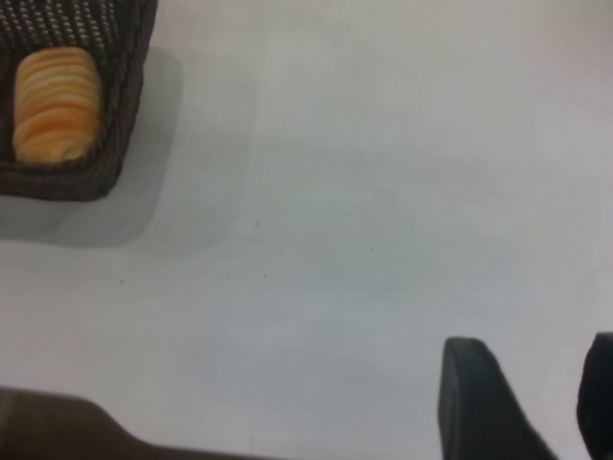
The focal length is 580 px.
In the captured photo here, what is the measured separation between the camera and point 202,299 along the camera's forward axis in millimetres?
438

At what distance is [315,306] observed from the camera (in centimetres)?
43.9

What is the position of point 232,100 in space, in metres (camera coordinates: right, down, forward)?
(-0.061, -0.120, 0.518)

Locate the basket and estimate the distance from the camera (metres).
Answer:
[57, 177], 0.376 metres

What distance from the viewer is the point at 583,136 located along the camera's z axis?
51.7cm

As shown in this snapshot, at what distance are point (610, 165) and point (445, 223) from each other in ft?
0.523

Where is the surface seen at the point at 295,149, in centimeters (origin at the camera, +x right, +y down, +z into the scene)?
(-0.5, -7.4, 49.9)

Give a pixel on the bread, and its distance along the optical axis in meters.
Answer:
(57,103), 0.404 meters

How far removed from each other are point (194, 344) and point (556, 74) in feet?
1.338

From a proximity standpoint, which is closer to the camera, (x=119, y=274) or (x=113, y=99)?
(x=113, y=99)

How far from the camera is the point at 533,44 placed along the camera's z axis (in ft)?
1.839

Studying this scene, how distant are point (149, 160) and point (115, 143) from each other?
0.341ft

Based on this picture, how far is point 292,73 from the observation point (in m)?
0.534

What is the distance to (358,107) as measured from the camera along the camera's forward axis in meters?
0.521

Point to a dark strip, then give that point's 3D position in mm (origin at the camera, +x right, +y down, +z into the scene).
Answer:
(57, 422), at (-164, 126, 396)

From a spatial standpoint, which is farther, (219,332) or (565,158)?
(565,158)

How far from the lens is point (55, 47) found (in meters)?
0.505

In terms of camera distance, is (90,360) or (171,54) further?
(171,54)

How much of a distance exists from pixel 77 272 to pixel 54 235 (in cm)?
3.8

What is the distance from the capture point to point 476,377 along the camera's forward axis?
0.344ft
